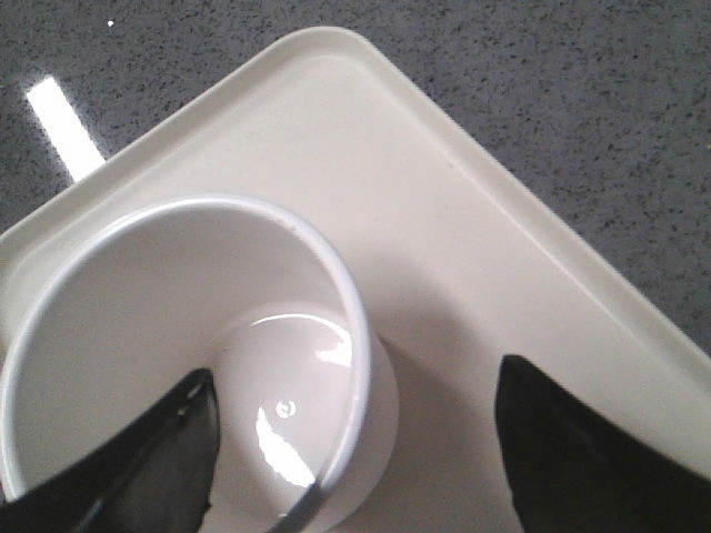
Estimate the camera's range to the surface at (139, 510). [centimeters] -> 7.5cm
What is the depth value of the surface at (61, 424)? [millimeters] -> 156mm
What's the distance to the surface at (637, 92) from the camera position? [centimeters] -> 23.7cm
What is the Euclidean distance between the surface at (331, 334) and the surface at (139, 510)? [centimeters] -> 14.6cm
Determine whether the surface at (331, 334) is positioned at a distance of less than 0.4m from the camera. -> yes
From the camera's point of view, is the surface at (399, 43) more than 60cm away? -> no
